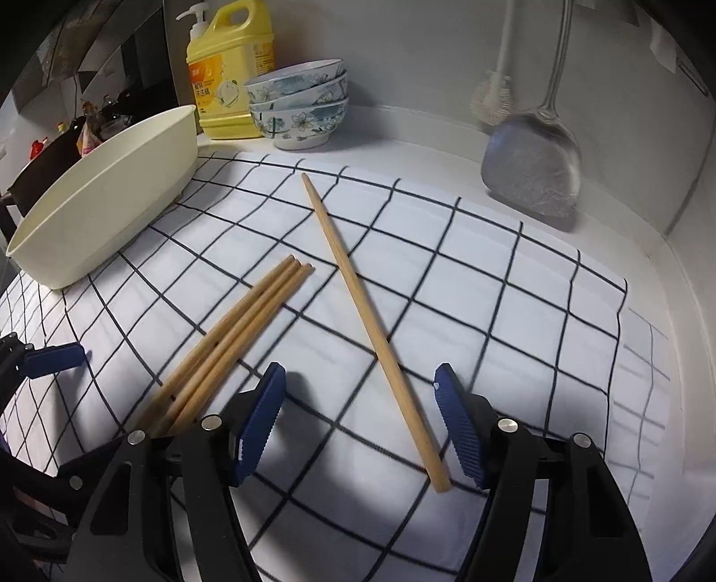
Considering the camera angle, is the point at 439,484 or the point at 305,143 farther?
the point at 305,143

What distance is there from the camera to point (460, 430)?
85 mm

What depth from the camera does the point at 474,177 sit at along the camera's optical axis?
0.812ft

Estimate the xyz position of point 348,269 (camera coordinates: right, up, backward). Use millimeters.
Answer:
(-6, 21, -159)

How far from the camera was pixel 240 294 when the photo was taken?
0.152m

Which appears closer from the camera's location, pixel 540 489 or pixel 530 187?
pixel 540 489

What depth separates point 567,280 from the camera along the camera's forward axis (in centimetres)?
14.3

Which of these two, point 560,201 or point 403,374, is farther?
point 560,201

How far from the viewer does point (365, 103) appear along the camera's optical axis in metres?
0.282

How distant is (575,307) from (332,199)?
187mm

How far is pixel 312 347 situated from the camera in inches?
5.23

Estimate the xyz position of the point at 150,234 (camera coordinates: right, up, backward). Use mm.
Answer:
(-186, 63, -188)

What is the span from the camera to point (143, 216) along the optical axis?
7.00 inches

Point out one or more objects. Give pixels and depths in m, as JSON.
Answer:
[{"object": "lone chopstick", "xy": [358, 305], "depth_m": 0.146}]

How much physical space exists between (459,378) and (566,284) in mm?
102

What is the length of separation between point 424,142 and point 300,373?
29.8 centimetres

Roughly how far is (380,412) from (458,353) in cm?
4.9

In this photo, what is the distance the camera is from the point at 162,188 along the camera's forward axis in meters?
0.185
